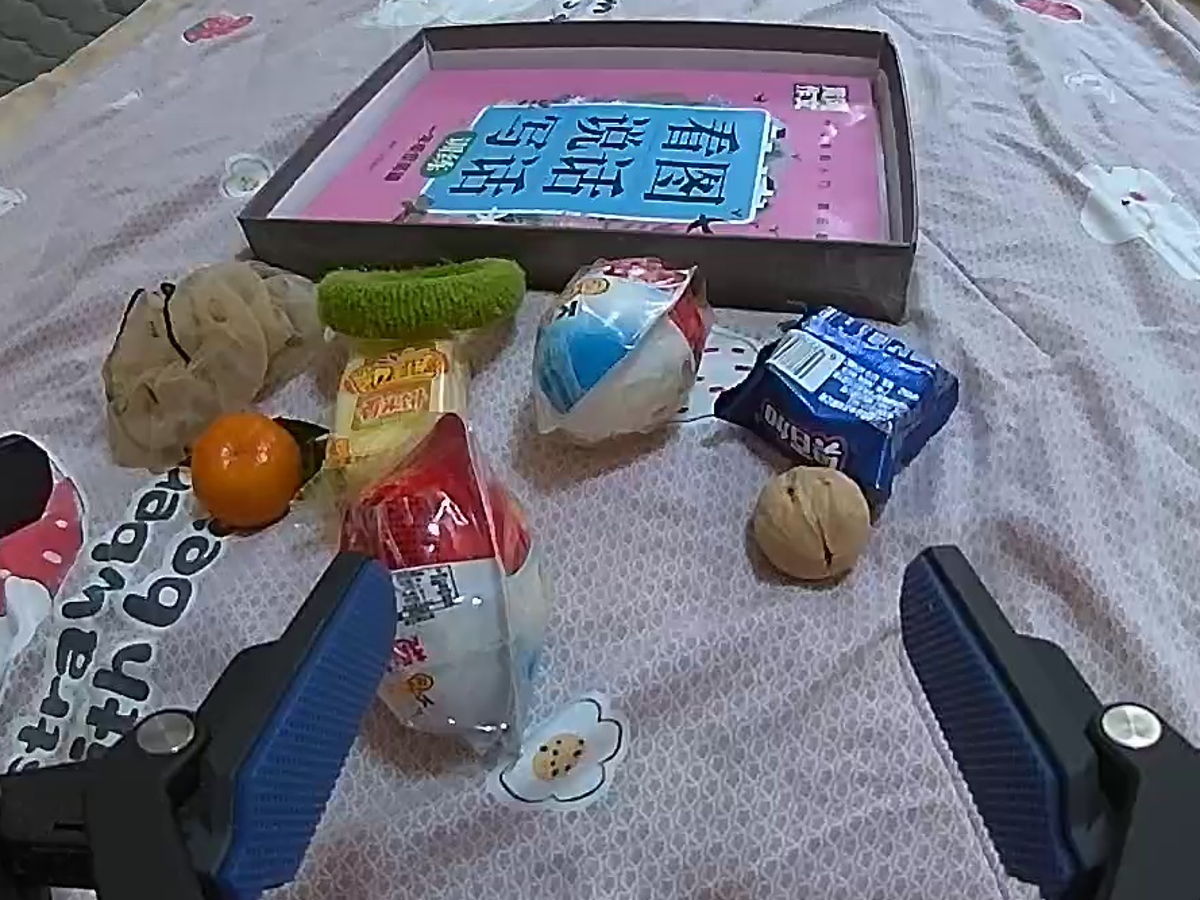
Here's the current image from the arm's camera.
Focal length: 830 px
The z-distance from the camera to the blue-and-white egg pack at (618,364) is 0.236 m.
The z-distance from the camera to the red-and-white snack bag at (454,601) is 0.168 m.
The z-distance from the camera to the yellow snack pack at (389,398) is 0.252 m.
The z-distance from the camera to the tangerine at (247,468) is 0.240 m.
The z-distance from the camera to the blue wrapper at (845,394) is 0.250 m.
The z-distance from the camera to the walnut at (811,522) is 0.219 m.
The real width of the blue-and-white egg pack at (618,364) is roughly 0.050 m.
